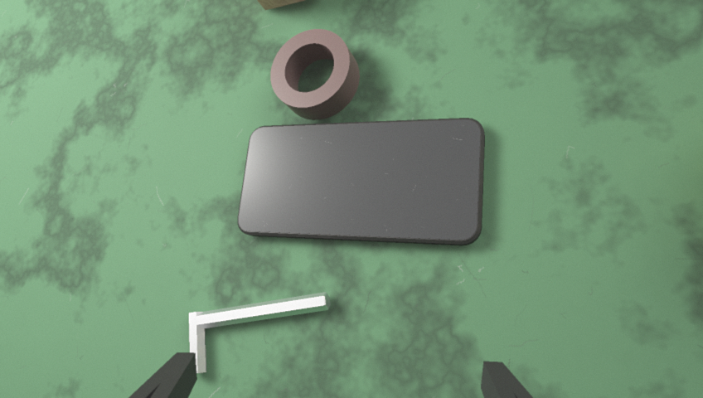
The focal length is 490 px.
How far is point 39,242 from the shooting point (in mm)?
355

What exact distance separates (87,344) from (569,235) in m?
0.30

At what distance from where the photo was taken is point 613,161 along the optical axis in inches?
9.60

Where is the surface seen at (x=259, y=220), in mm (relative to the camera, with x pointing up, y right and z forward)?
(-13, -55, 291)

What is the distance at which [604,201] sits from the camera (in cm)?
24.1

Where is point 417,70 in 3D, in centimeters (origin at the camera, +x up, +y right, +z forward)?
(7.6, 3.9, 29.1)

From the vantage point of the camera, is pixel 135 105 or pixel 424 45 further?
pixel 135 105

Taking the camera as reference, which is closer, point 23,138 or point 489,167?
point 489,167

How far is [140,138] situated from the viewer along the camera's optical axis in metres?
0.35

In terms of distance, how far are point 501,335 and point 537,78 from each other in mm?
137

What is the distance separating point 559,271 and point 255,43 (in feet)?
0.78

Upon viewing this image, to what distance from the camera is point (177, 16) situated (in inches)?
14.34

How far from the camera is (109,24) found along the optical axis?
1.268 feet

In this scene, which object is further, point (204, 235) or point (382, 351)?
point (204, 235)

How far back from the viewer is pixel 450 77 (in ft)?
0.93

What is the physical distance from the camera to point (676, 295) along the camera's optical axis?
0.728 ft

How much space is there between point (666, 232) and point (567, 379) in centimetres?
8.2
